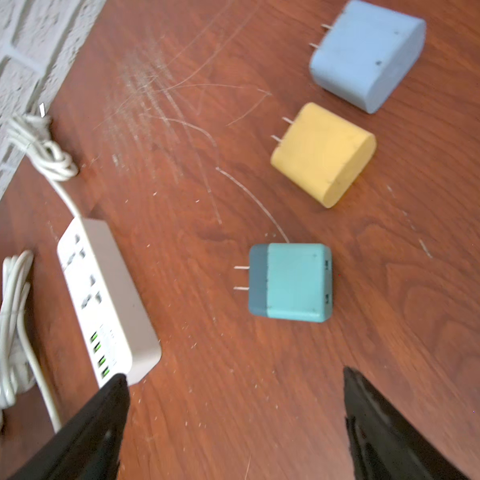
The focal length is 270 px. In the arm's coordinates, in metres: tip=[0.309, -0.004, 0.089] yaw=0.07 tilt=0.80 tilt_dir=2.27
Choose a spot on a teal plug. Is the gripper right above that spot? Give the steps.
Teal plug: pixel (295, 282)
Going straight down, the gripper lands at: (311, 346)
Gap right in the picture ≈ 0.000 m
Gap up in the picture ≈ 0.035 m
Picture right, in the arm's axes = (cos(yaw), sin(yaw)) = (cos(0.07), sin(0.07)) = (0.998, 0.070)
Picture up, in the arm's axes = (-sin(yaw), cos(yaw)) = (-0.070, 0.998)
Move = gap right * picture right + gap up * picture up = 0.000 * (0.998, 0.070) + 0.035 * (-0.070, 0.998) = (-0.002, 0.035) m
Target = tip + move = (0.309, -0.004) + (-0.002, 0.035) = (0.307, 0.031) m
Length of the move = sqrt((-0.002)^2 + 0.035^2) = 0.035 m
Lined up (within 0.02 m)? 0.035 >= 0.02, so no
